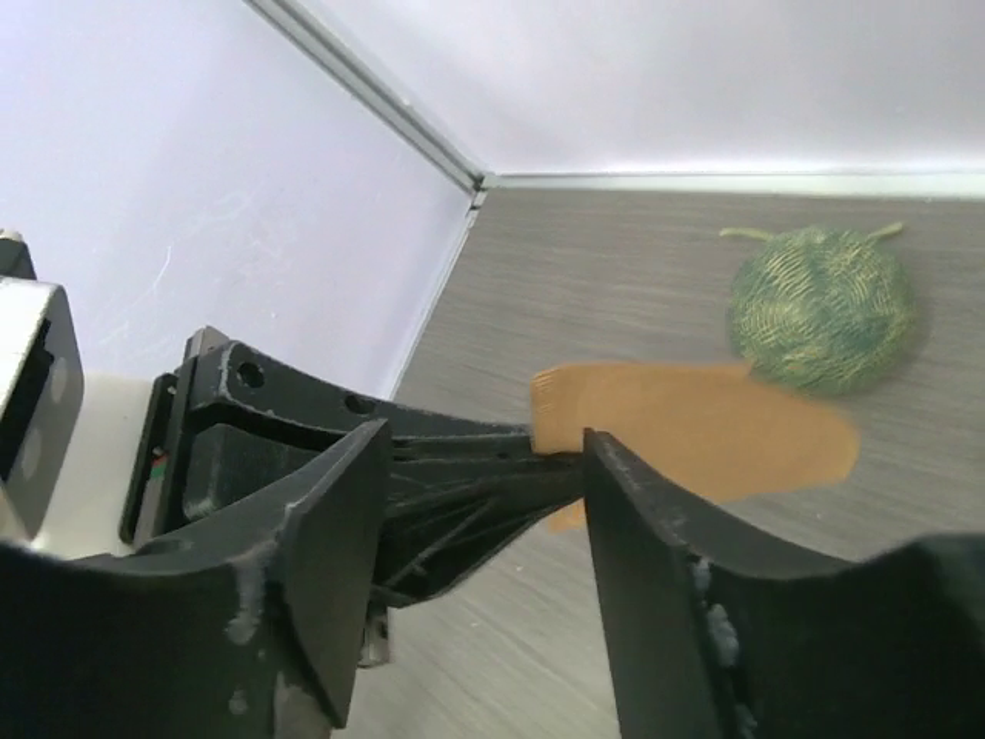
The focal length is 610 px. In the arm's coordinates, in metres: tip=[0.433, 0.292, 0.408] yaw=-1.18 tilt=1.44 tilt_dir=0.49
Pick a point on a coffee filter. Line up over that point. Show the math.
Coffee filter: at (693, 433)
Where the gripper would land: (834, 619)
Gap right in the image ~ 0.030 m (measured parallel to the ground, though from here the point appears left of the landing spot)
Gap up in the image ~ 0.017 m
Image right, in the arm's axes = (cos(yaw), sin(yaw)) = (cos(-1.18), sin(-1.18)) = (0.381, -0.925)
Image up, in the arm's axes = (-sin(yaw), cos(yaw)) = (0.925, 0.381)
Move = gap right * image right + gap up * image up = 0.030 * (0.381, -0.925) + 0.017 * (0.925, 0.381) = (0.027, -0.021) m
New position = tip + move = (0.433, 0.292) + (0.027, -0.021) = (0.460, 0.271) m
Distance to move = sqrt(0.027**2 + (-0.021)**2) = 0.034 m
Lined up before moving (within 0.02 m)? 0.034 >= 0.02, so no
